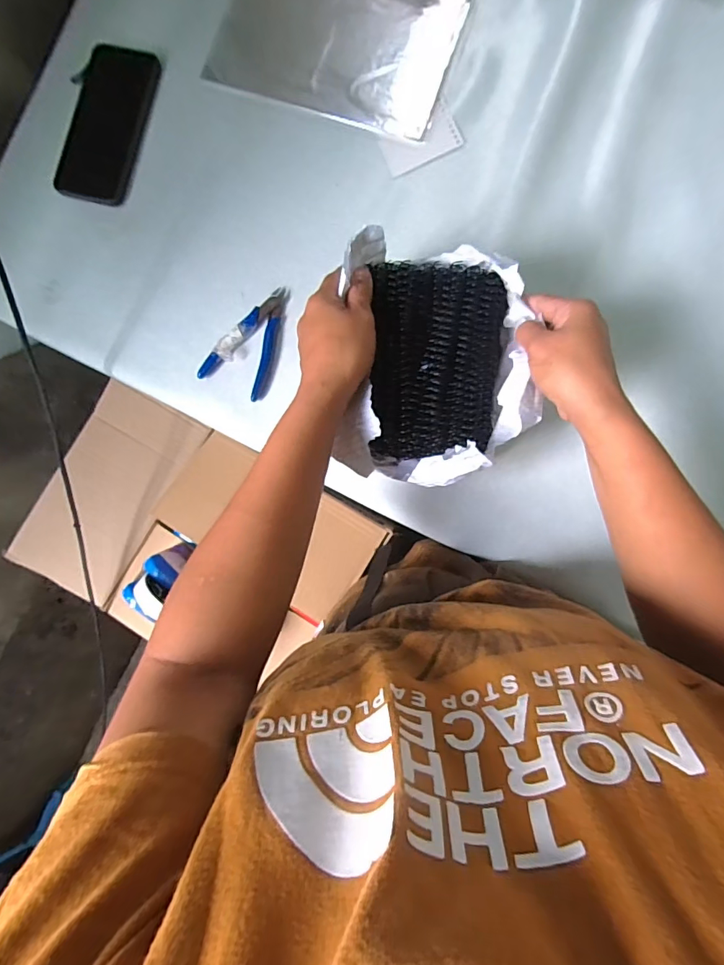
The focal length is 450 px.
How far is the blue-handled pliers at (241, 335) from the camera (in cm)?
47.6
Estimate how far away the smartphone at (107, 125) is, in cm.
50.0
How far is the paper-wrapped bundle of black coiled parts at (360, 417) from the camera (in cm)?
36.7
